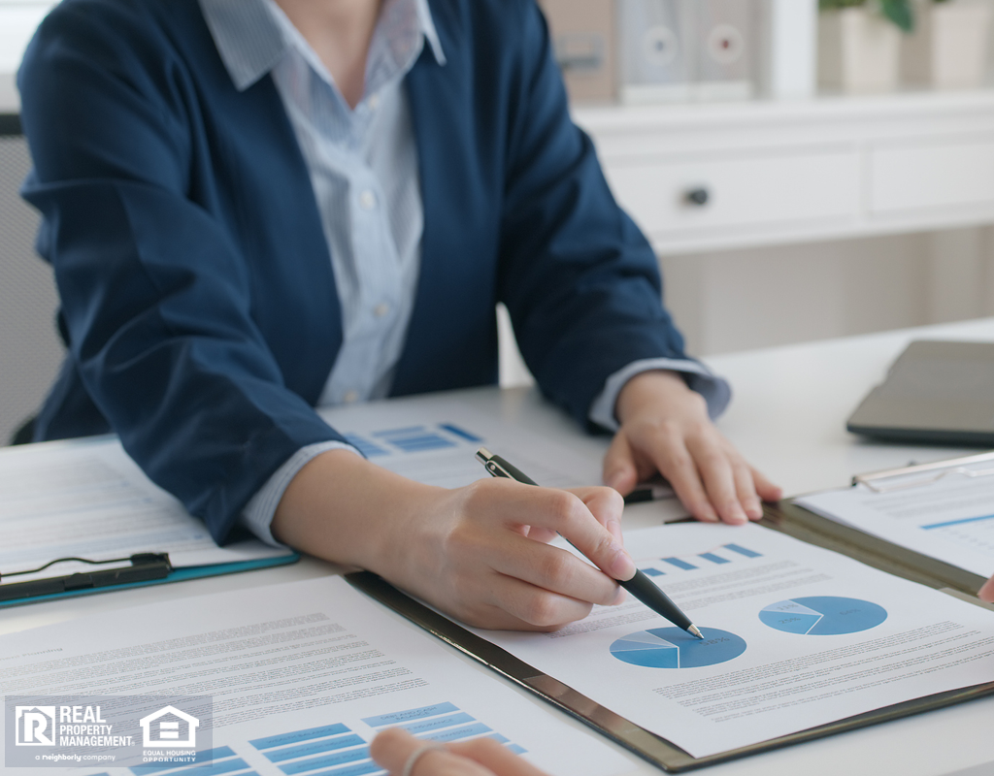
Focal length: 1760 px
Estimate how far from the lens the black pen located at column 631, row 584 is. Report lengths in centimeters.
86.5 centimeters

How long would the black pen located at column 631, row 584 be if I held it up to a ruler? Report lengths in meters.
0.143 meters

